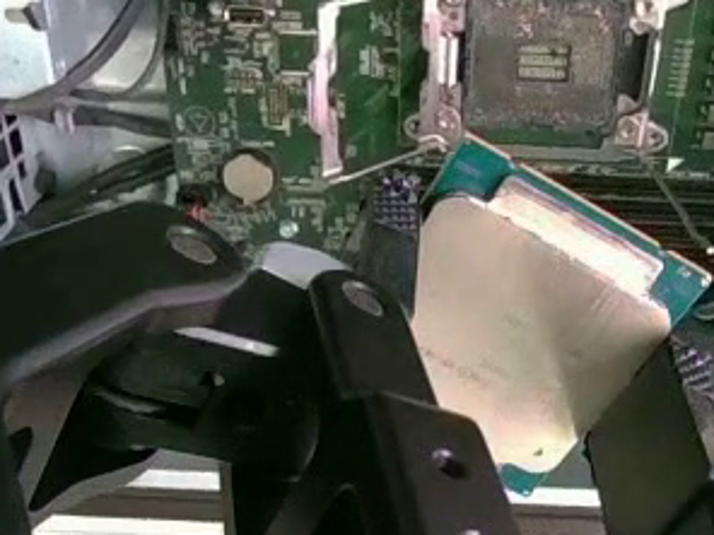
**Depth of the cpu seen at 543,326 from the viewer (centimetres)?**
14.3 centimetres

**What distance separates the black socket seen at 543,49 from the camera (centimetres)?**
36.1 centimetres

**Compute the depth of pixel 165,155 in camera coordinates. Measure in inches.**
16.2 inches

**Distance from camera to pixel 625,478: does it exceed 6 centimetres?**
yes

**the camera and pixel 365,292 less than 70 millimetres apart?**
no

